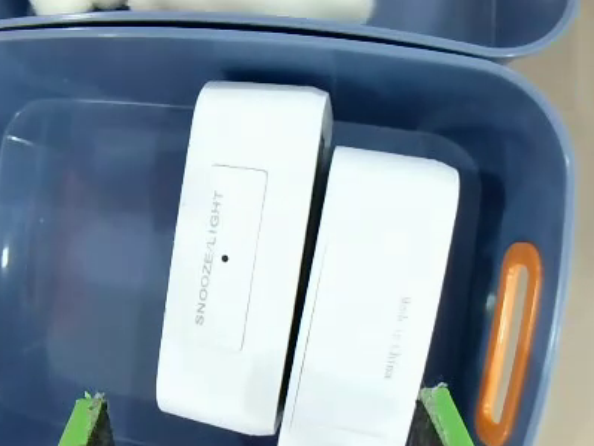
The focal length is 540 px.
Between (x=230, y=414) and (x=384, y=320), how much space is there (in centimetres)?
6.7

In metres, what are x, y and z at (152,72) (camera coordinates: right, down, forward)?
(-0.061, -0.066, 0.221)

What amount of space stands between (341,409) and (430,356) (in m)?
0.09

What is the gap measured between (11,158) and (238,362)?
183 millimetres

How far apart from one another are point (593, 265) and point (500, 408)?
0.370 ft

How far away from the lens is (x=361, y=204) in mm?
188

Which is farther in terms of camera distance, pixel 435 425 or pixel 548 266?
pixel 548 266

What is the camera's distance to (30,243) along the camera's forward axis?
0.27 meters

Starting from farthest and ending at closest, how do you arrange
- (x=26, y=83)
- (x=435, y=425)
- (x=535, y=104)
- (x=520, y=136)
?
(x=26, y=83) → (x=520, y=136) → (x=535, y=104) → (x=435, y=425)

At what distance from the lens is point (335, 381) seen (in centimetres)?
18.8

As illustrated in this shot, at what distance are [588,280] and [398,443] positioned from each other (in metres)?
0.15

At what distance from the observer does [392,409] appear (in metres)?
0.19

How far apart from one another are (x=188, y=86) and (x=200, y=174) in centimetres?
6.5

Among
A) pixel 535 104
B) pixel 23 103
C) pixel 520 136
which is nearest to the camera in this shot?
pixel 535 104

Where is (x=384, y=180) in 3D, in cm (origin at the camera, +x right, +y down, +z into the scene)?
(3.1, -1.5, 18.8)

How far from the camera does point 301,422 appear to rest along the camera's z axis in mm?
189

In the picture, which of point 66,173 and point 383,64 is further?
point 66,173

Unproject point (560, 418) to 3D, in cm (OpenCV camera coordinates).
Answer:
(14.9, 10.6, 26.3)

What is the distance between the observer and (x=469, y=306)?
25.0 cm

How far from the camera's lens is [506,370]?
0.21 meters

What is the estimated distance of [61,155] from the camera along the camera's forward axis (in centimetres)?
27.1

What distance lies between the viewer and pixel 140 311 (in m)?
0.27

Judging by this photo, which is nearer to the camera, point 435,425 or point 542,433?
point 435,425
